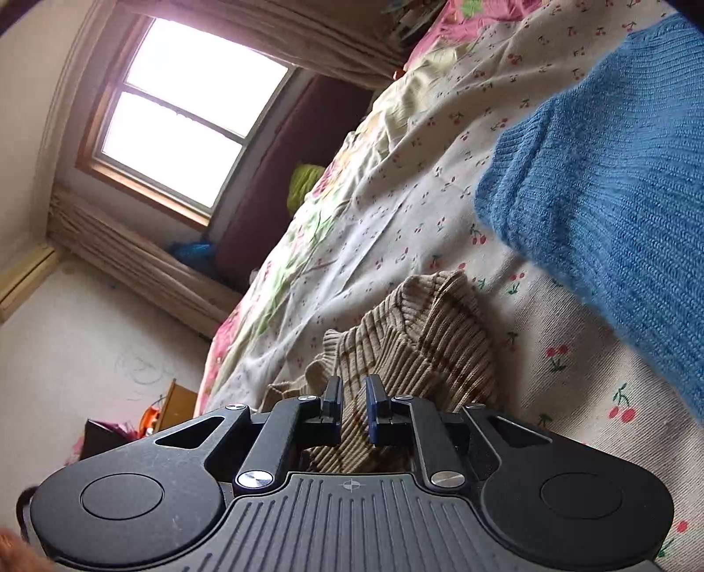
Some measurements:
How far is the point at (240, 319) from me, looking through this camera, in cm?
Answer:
116.5cm
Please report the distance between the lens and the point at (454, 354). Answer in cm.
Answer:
16.3cm
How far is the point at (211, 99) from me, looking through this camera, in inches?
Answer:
73.4in
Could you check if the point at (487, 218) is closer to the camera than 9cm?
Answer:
no
